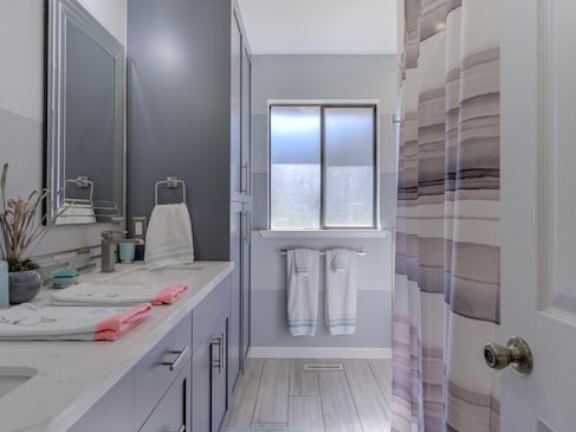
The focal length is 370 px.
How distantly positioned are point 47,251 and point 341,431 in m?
1.67

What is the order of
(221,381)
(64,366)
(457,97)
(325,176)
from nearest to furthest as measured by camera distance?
(64,366) < (457,97) < (221,381) < (325,176)

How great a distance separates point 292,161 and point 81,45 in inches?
71.5

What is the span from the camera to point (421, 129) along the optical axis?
54.7 inches

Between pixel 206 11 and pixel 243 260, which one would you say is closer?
pixel 206 11

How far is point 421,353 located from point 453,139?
775mm

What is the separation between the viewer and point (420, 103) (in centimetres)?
140

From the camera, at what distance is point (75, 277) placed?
1.30 m

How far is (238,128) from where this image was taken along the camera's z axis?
89.4 inches

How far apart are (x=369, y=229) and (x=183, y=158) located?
1.66 meters

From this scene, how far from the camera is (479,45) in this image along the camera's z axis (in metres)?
1.00

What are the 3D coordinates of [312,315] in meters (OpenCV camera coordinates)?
(0.19, 0.77, 2.92)

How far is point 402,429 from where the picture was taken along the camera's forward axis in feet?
5.13

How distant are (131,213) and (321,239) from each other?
4.84ft

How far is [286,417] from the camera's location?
216cm

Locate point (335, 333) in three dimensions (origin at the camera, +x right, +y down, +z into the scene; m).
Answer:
(0.37, 0.90, 2.92)

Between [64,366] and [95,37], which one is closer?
[64,366]

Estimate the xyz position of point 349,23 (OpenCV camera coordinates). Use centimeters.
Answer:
(41, -128, 242)

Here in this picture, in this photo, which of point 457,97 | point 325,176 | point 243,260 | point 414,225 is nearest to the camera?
point 457,97

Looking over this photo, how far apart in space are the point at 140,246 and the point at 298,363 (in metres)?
1.58

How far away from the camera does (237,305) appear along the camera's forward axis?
231cm

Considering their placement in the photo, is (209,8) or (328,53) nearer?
(209,8)

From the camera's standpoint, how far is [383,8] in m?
2.23
